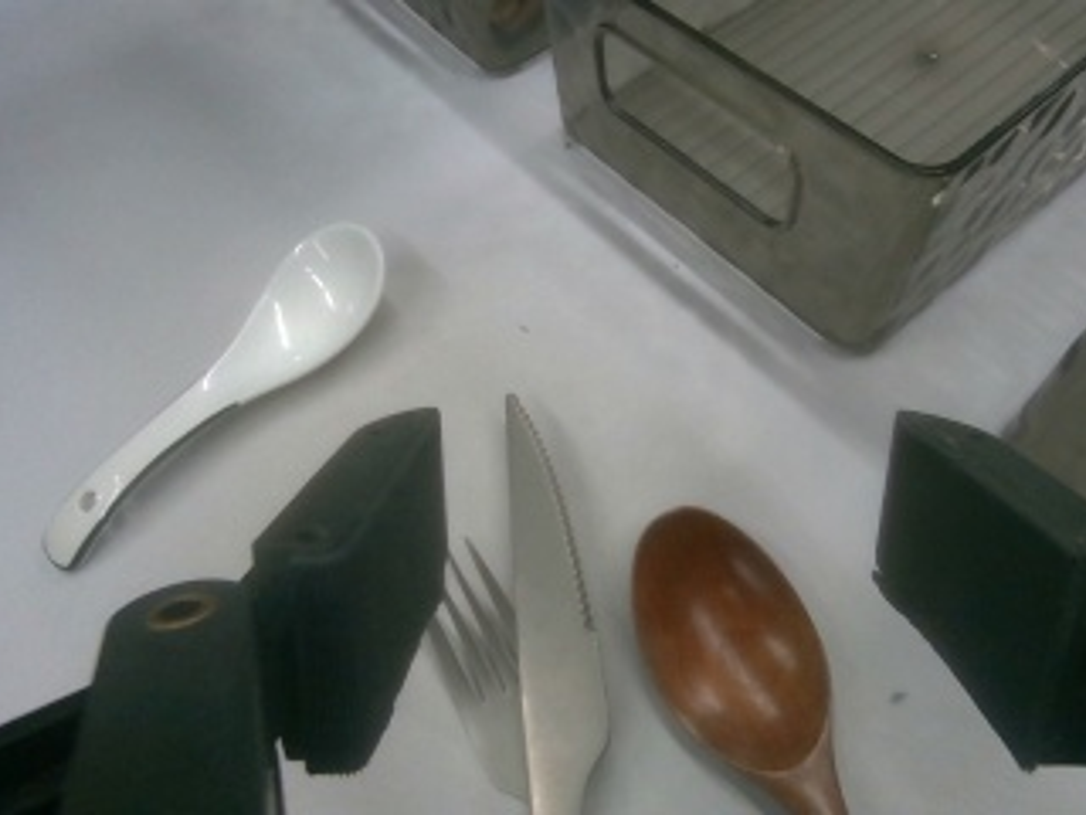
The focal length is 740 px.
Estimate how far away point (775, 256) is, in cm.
22.4
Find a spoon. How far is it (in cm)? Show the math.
Location: (731, 640)
Opposite edges: (671, 705), (816, 632)
Apparent size = √((816 − 671)² + (705 − 632)²) = 162 px
Physical size ≈ 3.9 cm
Distance from the camera = focal length × physical size / apparent size = 740 × 3.9 / 162 = 17.8 cm
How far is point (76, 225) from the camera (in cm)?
28.6
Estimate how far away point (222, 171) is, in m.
0.294
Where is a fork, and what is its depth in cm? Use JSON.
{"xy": [473, 650], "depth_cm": 19.4}
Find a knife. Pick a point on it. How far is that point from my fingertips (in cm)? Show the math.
Where the fingertips would meet: pixel (654, 451), depth ≈ 11.2 cm
Knife: pixel (558, 660), depth ≈ 17.8 cm
Ahead = object depth − fingertip depth = 17.8 − 11.2 = 6.6 cm
Right of the fingertips ≈ -1.8 cm
Down from the fingertips ≈ 5.4 cm
Distance = √(ahead² + right² + down²) = √(6.6² + (-1.8)² + 5.4²) = 8.7 cm
